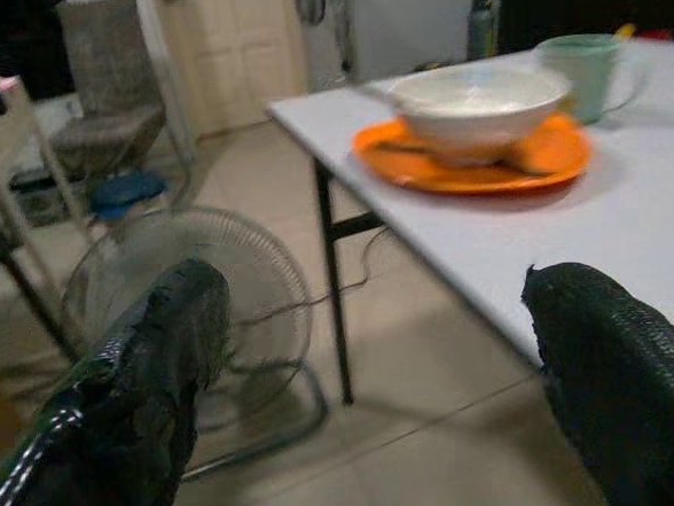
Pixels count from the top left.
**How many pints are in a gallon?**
There are eight pints in a gallon.

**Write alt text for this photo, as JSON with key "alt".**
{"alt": "A white bowl on an orange plate beside a pale green mug, with a fan on the tiled floor nearby"}

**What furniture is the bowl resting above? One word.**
Table

**Of the spot at pixel [639, 189] and the spot at pixel [345, 394], which lies nearer to the camera?**
The spot at pixel [639, 189]

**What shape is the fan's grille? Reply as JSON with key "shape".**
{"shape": "round"}

**Do you think the spot at pixel [601, 355] or the plate at [469, 181] is closer to the camera?**
The spot at pixel [601, 355]

